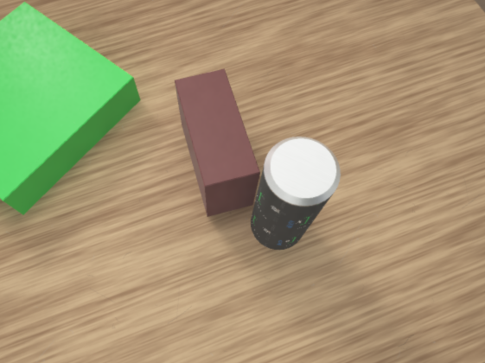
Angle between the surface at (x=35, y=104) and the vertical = 90°
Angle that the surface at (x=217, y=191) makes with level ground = 90°
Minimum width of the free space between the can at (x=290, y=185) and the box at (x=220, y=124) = 0.5 centimeters
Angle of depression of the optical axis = 66°
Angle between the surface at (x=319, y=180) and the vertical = 90°
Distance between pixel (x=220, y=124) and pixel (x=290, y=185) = 10.8 centimeters
